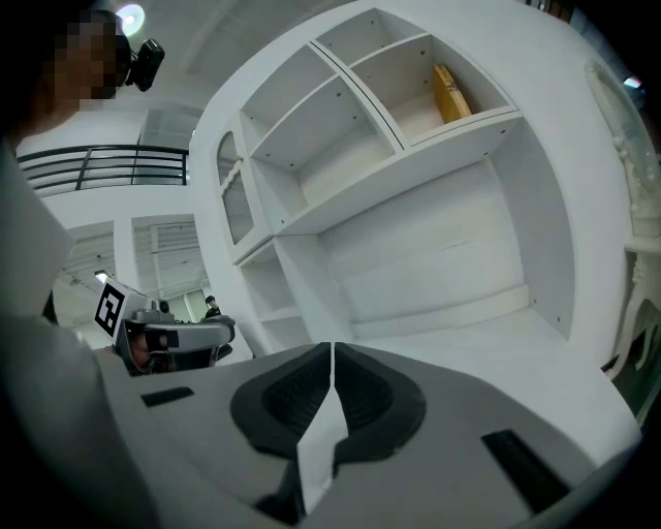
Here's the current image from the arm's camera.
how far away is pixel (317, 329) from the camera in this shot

~49.2 centimetres

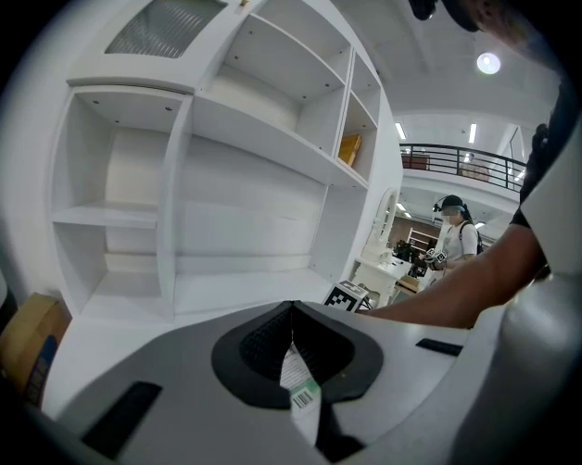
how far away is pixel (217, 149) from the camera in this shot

~41.9 centimetres

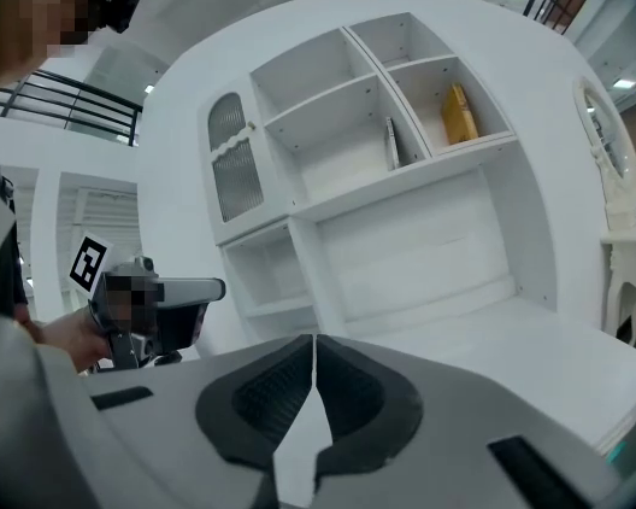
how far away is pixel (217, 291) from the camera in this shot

~18.1 centimetres

